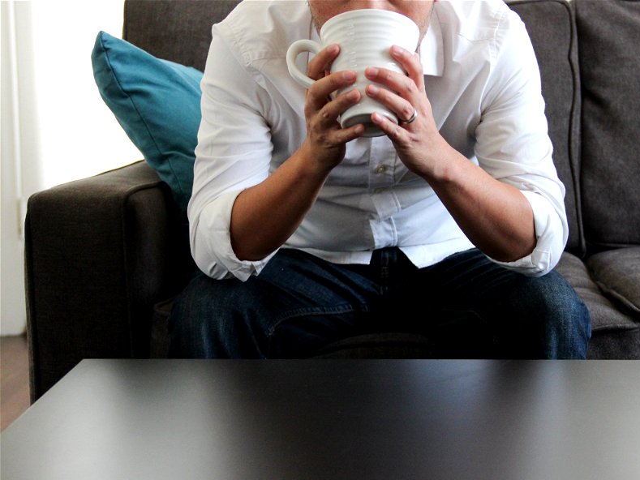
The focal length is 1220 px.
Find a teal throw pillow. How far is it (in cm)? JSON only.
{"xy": [152, 107], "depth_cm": 182.8}
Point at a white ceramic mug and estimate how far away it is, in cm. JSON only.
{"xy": [359, 56], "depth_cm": 128.0}
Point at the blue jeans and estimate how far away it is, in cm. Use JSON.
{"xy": [380, 303], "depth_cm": 169.6}
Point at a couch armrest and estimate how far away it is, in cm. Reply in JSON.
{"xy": [98, 268], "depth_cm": 169.9}
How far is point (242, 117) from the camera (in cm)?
163.7
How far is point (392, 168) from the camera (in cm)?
169.3
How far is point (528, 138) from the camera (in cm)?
163.7
